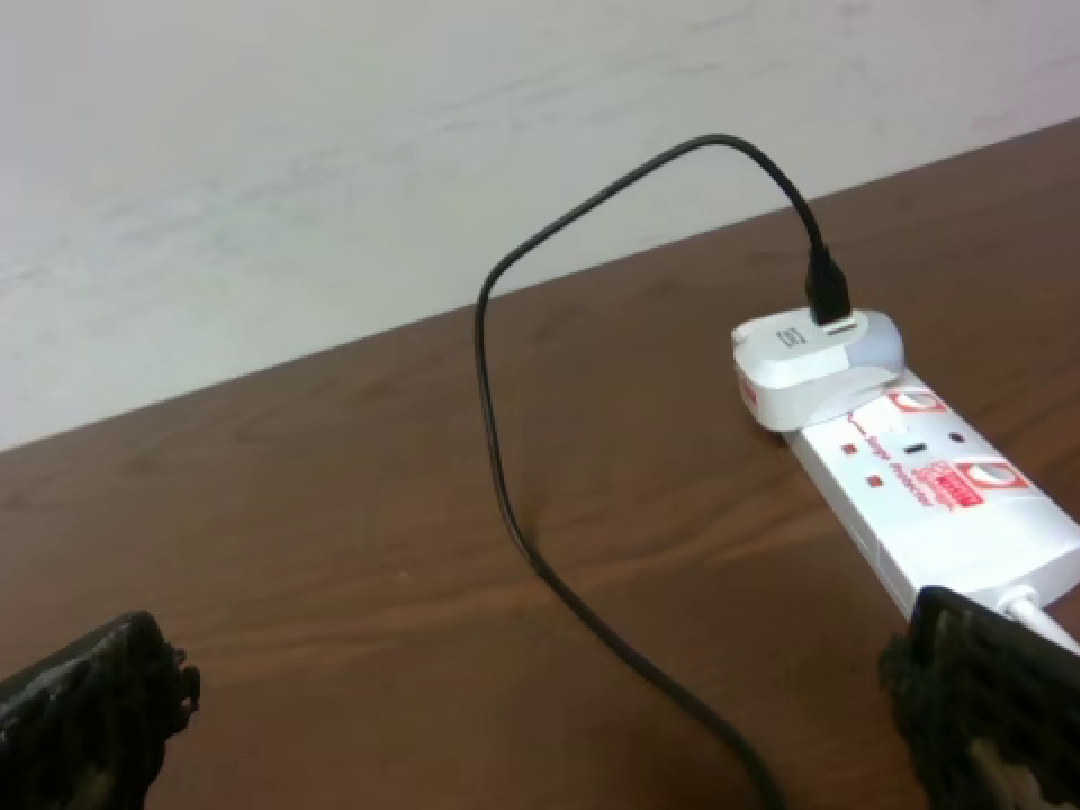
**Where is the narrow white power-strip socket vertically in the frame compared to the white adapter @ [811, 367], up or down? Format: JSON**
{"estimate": "down"}

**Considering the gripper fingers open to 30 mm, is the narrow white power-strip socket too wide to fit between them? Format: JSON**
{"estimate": true}

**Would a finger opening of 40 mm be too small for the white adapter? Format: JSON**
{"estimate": true}

